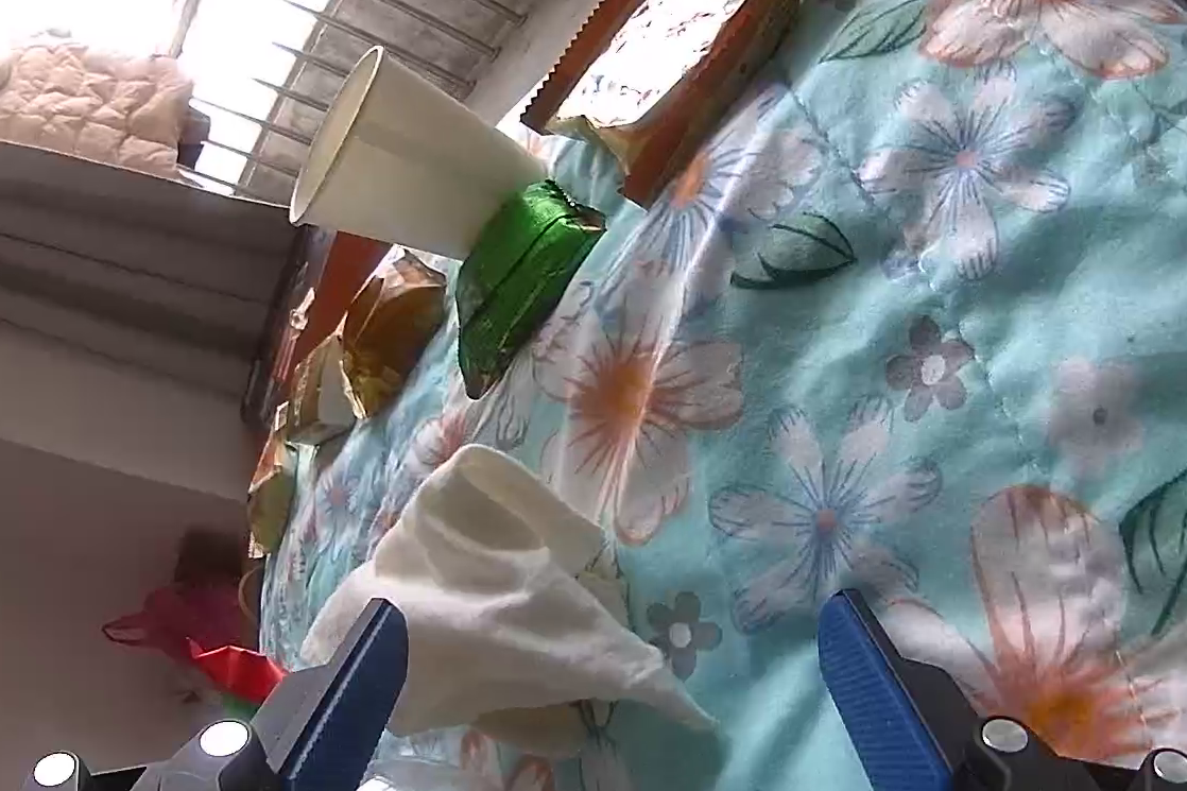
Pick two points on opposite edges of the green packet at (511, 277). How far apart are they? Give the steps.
Physical span ≈ 6.9 cm
Endpoints: (458, 358), (566, 195)
Span in the image = √((566 - 458)² + (358 - 195)²) = 196 px
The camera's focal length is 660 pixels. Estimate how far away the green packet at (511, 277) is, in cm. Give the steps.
Distance = focal length · physical span / span in the image = 660 · 6.9 / 196 = 23.2 cm
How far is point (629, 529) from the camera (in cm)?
15.0
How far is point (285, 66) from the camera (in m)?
1.749
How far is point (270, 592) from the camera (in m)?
0.432
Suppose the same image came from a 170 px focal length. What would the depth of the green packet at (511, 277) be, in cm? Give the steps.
Distance = focal length · physical span / span in the image = 170 · 6.9 / 196 = 6.0 cm
